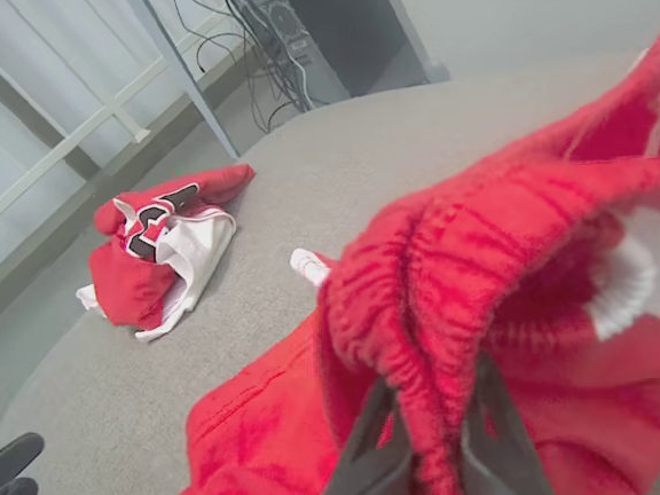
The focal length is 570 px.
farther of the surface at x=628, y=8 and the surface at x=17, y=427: the surface at x=628, y=8
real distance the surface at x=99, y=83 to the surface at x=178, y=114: 0.22 m
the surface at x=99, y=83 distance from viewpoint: 1.77 m
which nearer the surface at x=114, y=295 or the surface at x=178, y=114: the surface at x=114, y=295
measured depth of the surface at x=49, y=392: 0.50 m
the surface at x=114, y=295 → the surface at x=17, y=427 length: 0.15 m
